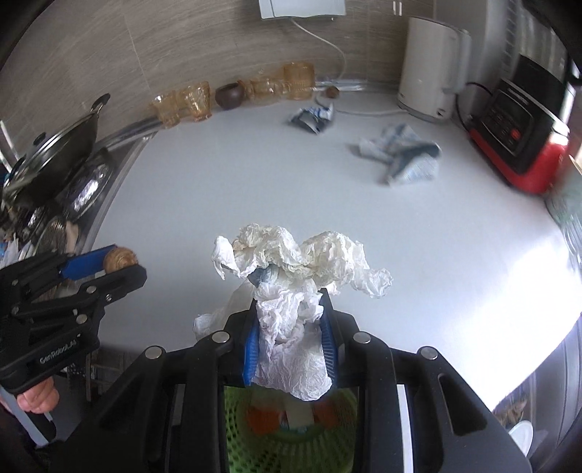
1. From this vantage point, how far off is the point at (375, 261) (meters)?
around 0.223 meters
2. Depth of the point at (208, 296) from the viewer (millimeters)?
around 219 millimeters
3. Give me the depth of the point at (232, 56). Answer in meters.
around 0.403 meters
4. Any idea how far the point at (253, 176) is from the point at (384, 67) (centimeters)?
around 50.5 centimeters
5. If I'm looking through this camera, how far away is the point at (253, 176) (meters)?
around 0.316 meters
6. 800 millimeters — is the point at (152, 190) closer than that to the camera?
yep
